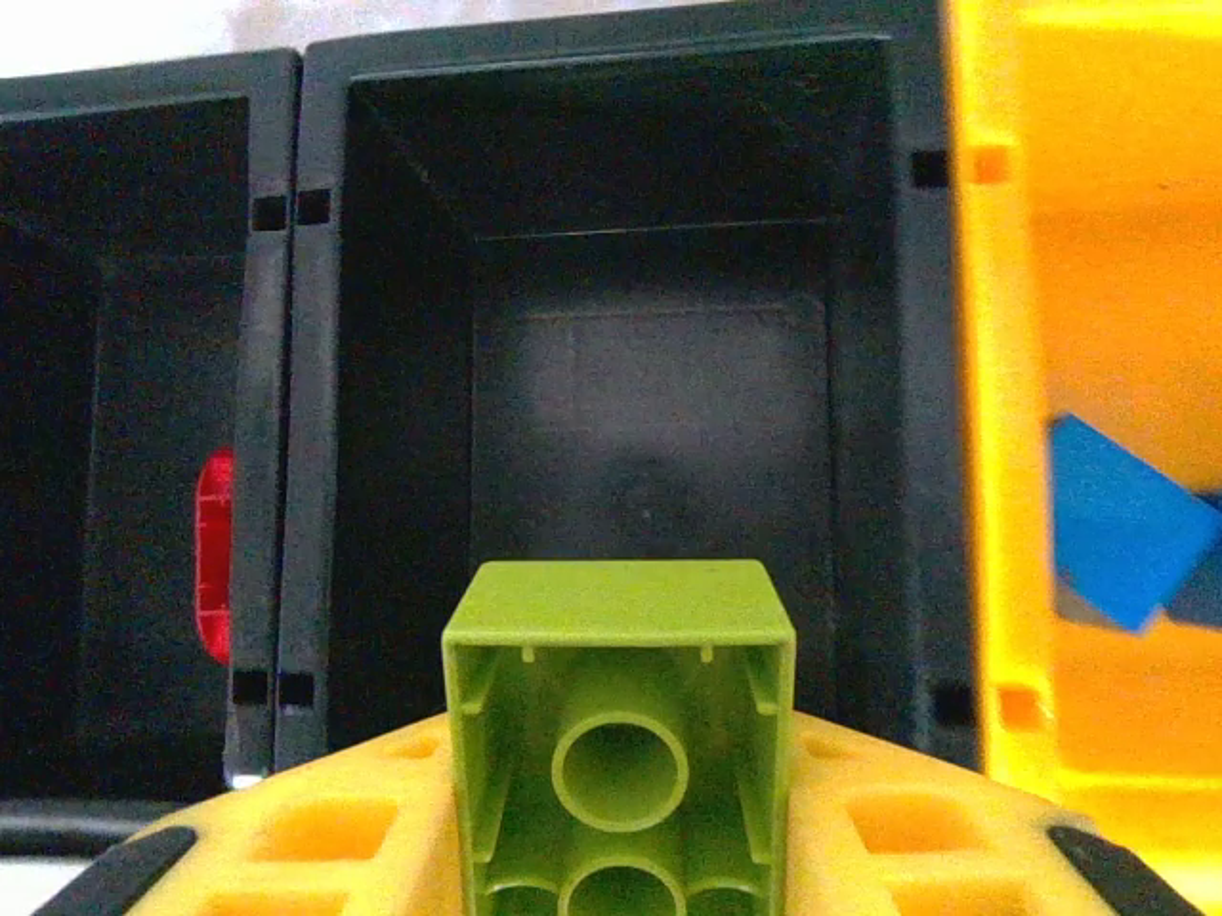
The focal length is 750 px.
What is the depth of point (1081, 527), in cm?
15.9
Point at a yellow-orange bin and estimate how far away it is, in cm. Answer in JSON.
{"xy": [991, 382], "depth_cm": 12.2}
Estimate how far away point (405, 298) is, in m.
0.170
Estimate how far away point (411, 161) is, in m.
0.170
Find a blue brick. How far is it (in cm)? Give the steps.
Location: (1117, 525)
Opposite edges: (1068, 582), (1149, 464)
Apparent span = √((1149 - 1068)² + (582 - 464)²) = 143 px
Physical span ≈ 3.1 cm
Distance from the camera = focal length × physical span / apparent span = 750 × 3.1 / 143 = 16.3 cm
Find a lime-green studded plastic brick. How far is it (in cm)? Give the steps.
Location: (621, 630)
Opposite edges: (451, 737), (789, 737)
Apparent span = 789 - 451 = 338 px
Physical span ≈ 3.2 cm
Distance from the camera = focal length × physical span / apparent span = 750 × 3.2 / 338 = 7.1 cm
